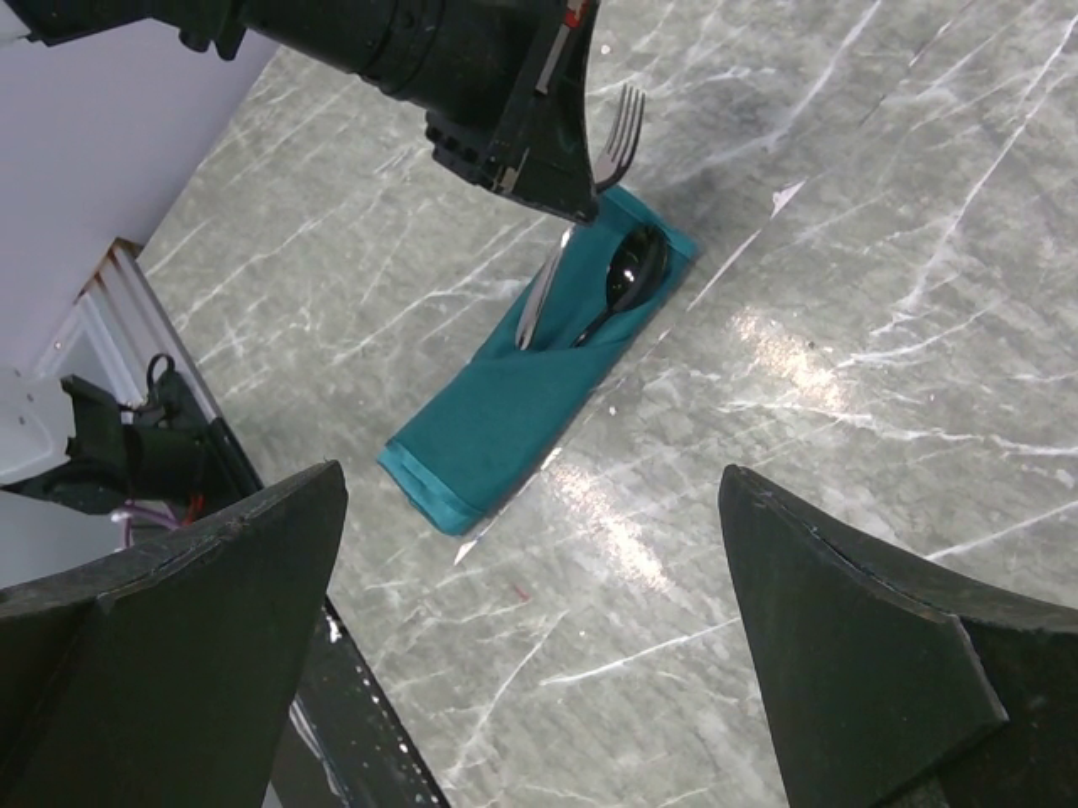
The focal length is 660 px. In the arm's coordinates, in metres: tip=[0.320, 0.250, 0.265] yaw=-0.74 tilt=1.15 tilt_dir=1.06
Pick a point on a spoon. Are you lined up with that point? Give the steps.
Spoon: pixel (634, 276)
Spot straight below the gripper: (752, 521)
Offset right in the image ≈ -0.055 m
Offset up in the image ≈ 0.145 m
Image right, in the arm's axes = (cos(yaw), sin(yaw)) = (cos(-0.74), sin(-0.74)) = (0.738, -0.674)
Image up, in the arm's axes = (-sin(yaw), cos(yaw)) = (0.674, 0.738)
Move = offset right × image right + offset up × image up = -0.055 × (0.738, -0.674) + 0.145 × (0.674, 0.738) = (0.057, 0.144) m
Target = tip + move = (0.320, 0.250) + (0.057, 0.144) = (0.377, 0.394) m
Length of the move = √(0.057² + 0.144²) = 0.155 m
Lined up (within 0.02 m)? 0.155 ≥ 0.02, so no
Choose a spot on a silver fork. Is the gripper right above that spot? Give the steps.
Silver fork: pixel (615, 159)
Spot straight below the gripper: (752, 521)
Offset right in the image ≈ -0.071 m
Offset up in the image ≈ 0.236 m
Image right, in the arm's axes = (cos(yaw), sin(yaw)) = (cos(-0.74), sin(-0.74)) = (0.738, -0.674)
Image up, in the arm's axes = (-sin(yaw), cos(yaw)) = (0.674, 0.738)
Move = offset right × image right + offset up × image up = -0.071 × (0.738, -0.674) + 0.236 × (0.674, 0.738) = (0.107, 0.222) m
Target = tip + move = (0.320, 0.250) + (0.107, 0.222) = (0.427, 0.472) m
Length of the move = √(0.107² + 0.222²) = 0.246 m
Lined up (within 0.02 m)? 0.246 ≥ 0.02, so no
